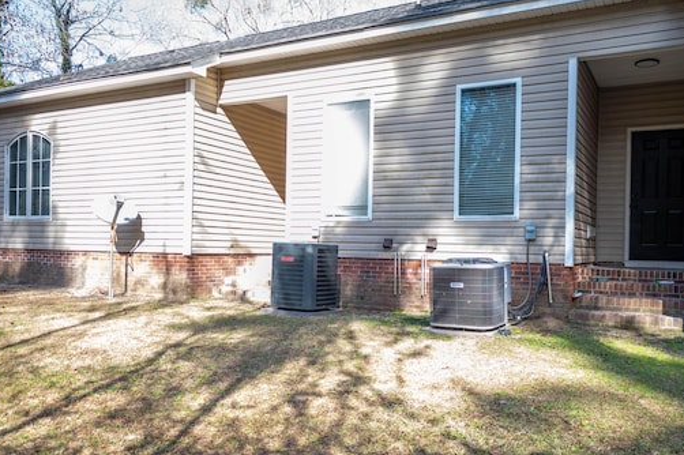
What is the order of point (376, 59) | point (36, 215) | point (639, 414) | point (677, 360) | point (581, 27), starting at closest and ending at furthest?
1. point (639, 414)
2. point (677, 360)
3. point (581, 27)
4. point (376, 59)
5. point (36, 215)

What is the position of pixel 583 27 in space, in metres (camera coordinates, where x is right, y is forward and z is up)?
(2.76, 6.53, 2.28)

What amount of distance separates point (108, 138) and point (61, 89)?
108 centimetres

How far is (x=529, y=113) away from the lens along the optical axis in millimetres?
6738

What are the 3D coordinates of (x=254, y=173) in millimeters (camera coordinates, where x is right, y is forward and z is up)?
(-1472, 9923, 903)

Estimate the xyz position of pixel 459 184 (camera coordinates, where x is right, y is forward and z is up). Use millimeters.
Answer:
(1472, 7173, 534)

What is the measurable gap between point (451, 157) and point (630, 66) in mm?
2516

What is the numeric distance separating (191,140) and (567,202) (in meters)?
5.38

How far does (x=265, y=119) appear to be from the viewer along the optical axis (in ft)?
33.3

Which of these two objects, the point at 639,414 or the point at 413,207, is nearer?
the point at 639,414

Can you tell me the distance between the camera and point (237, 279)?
367 inches

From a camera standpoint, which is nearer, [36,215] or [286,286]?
[286,286]

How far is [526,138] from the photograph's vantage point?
6.73m

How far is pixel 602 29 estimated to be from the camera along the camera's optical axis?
6.44 meters

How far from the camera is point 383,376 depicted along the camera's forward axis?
4177 mm

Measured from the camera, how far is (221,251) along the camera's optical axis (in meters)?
9.19

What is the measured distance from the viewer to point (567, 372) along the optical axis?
4.21 meters

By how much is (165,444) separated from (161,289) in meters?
6.18

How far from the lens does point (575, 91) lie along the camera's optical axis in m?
6.50

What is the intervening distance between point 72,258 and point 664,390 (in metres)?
9.20

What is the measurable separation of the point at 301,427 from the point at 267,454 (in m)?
0.39

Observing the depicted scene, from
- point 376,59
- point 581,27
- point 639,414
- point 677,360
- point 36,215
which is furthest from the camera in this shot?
point 36,215
